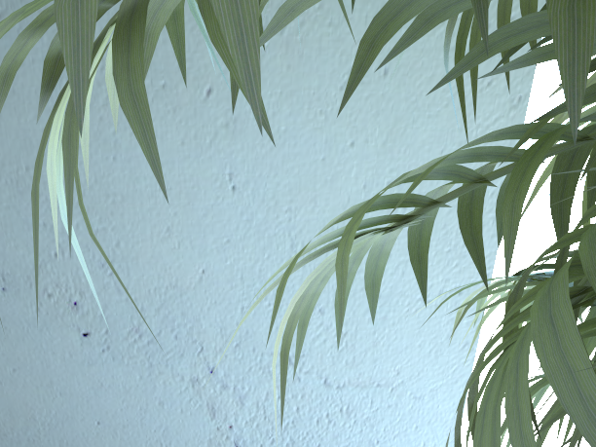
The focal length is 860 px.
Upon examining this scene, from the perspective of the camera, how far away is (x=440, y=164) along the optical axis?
1.29ft

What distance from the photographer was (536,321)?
22cm

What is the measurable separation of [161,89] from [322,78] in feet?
0.79

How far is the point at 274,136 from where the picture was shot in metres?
1.33

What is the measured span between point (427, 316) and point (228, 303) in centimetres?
36

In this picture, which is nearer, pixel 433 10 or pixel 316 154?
pixel 433 10

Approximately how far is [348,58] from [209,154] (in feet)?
0.85

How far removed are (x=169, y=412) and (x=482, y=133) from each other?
0.79m

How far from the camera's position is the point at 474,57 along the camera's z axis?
314 millimetres

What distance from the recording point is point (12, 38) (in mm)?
1234

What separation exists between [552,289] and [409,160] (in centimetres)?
115

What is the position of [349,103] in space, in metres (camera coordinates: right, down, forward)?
(0.08, -0.18, 1.31)

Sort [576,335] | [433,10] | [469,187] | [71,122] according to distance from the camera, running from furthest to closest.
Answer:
[469,187] > [433,10] > [71,122] > [576,335]

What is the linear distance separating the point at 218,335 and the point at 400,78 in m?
0.57

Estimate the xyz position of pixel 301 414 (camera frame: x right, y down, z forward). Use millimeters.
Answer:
(7, 370, 1662)

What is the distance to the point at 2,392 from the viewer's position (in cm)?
160

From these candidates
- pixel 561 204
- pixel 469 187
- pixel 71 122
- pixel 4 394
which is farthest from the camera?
pixel 4 394

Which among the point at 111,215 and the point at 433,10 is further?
the point at 111,215

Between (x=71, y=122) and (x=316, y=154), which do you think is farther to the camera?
(x=316, y=154)

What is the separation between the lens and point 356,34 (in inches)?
49.3

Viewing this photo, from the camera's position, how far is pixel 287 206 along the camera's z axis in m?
1.40

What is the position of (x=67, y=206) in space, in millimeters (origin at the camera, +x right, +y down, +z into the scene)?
(-68, -5, 255)

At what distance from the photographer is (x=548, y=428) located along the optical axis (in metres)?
0.47
